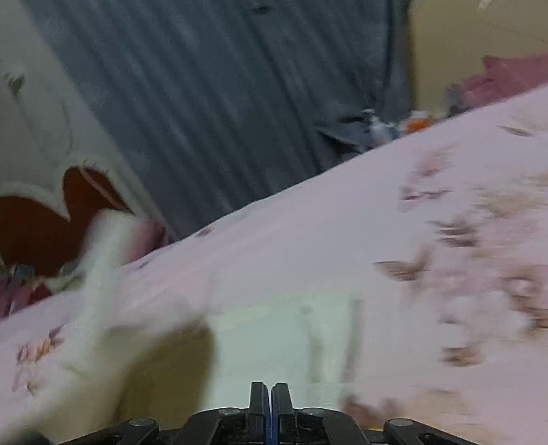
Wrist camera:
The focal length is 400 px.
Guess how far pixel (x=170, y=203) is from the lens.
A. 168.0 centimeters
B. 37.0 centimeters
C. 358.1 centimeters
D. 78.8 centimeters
A
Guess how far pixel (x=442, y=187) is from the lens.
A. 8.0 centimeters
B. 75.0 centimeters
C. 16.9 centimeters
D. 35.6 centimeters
D
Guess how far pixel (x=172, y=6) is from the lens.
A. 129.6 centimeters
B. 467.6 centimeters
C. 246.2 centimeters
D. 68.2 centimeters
A
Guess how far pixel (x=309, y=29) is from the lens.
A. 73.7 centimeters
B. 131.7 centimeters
B
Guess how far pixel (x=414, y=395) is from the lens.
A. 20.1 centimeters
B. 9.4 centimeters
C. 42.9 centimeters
A
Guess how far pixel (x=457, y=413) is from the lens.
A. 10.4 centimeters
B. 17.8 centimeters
B
